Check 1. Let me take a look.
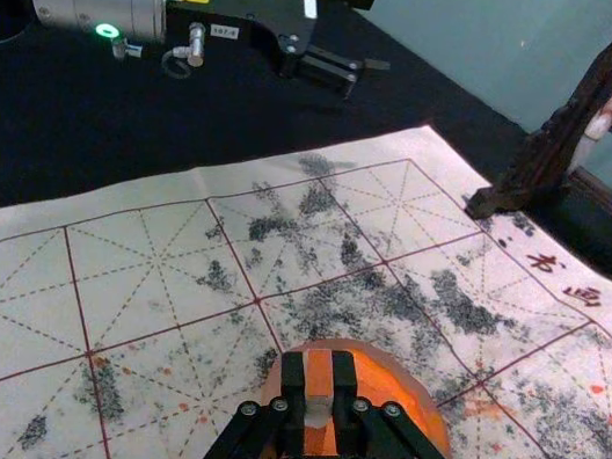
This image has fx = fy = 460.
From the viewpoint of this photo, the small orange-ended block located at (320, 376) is 5.8 in away.
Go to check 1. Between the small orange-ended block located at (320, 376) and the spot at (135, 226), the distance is 8.3 in.
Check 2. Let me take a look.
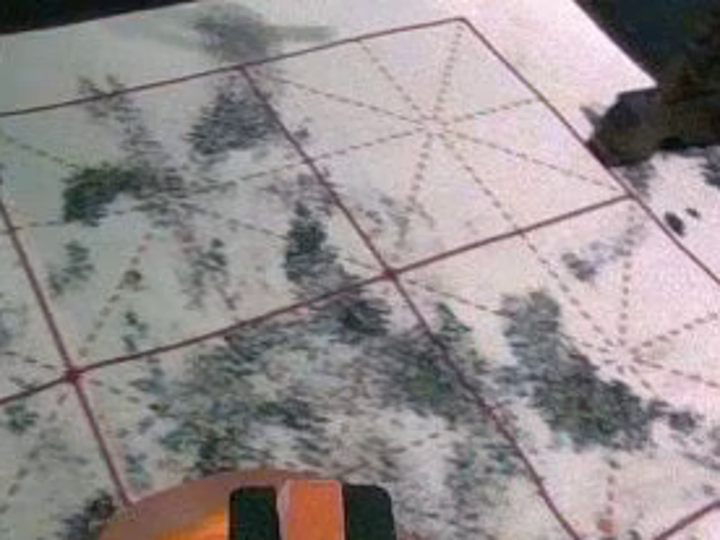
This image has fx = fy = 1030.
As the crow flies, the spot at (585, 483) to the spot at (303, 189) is 4.7 in.
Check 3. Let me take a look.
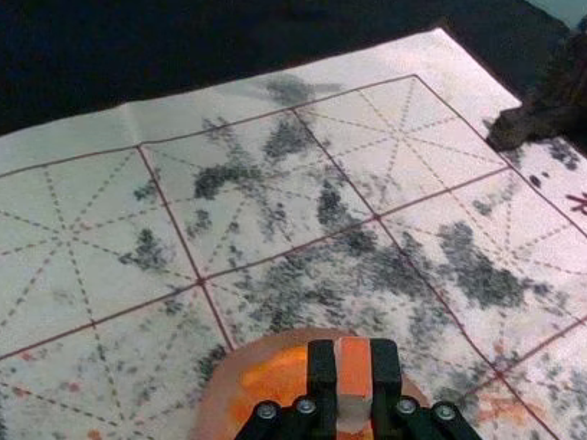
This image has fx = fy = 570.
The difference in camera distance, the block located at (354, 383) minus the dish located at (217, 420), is -2.7 in.
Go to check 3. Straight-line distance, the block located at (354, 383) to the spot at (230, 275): 5.3 in.
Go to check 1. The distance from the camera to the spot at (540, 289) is 12.9 in.
